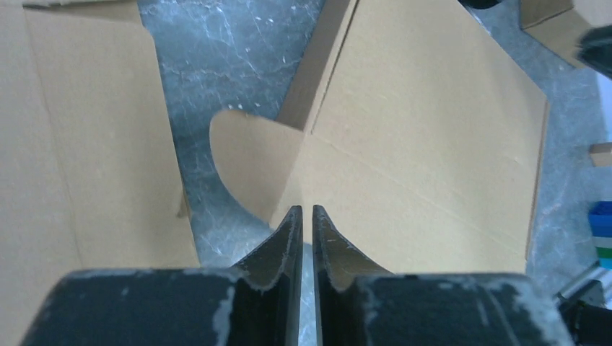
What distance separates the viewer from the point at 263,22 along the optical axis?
0.798 ft

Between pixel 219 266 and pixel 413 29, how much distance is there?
224 mm

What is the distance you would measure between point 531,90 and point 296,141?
0.29 meters

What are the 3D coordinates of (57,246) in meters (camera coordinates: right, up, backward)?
(-0.130, -0.038, -0.158)

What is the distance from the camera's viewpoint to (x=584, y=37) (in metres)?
0.26

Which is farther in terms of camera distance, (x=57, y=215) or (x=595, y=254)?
(x=595, y=254)

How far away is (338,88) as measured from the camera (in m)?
0.20

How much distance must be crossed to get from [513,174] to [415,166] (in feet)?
0.44

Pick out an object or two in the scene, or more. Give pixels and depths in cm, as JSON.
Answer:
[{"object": "box", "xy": [419, 130], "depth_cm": 23.0}]

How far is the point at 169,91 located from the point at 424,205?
0.19m

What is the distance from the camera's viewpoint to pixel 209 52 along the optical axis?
22.0 cm

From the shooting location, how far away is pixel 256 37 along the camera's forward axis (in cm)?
23.9

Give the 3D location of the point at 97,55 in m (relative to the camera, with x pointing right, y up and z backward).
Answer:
(-0.114, 0.063, -0.165)

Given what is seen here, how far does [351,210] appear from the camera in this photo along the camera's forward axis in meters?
0.19

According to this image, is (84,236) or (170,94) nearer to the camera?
(84,236)

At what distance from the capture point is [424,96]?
0.24 metres

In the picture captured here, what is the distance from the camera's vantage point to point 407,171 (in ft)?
0.72

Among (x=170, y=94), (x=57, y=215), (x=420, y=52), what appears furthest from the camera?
(x=420, y=52)
